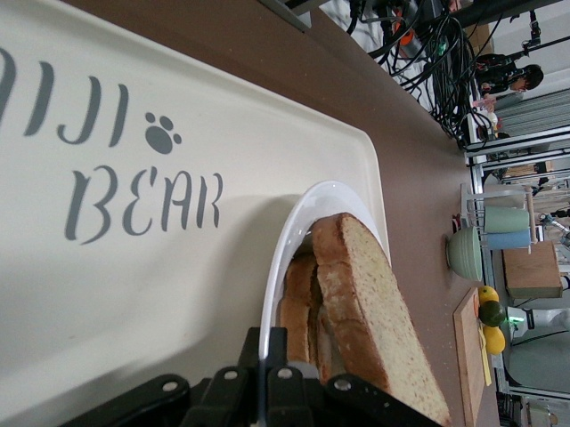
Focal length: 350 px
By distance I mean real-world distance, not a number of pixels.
the spot at (61, 210) to the spot at (166, 155) dist: 5 cm
the spot at (1, 140) z distance from camera: 11 cm
the spot at (367, 54) z-depth: 44 cm
nearest pick (the spot at (284, 28), the spot at (166, 155)): The spot at (166, 155)
the spot at (61, 210) z-depth: 12 cm
camera range to the spot at (240, 407): 11 cm
the spot at (311, 286) to the spot at (367, 54) dist: 37 cm
